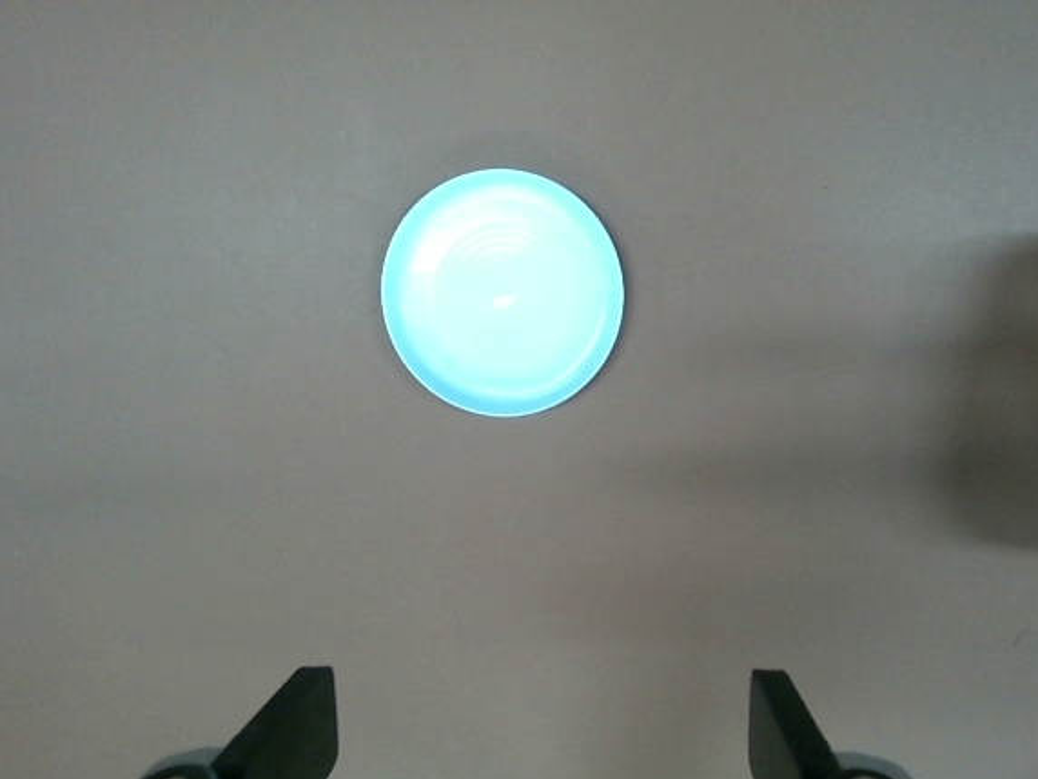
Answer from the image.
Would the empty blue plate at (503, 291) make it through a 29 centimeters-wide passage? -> yep
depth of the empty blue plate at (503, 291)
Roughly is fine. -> 0.55 meters
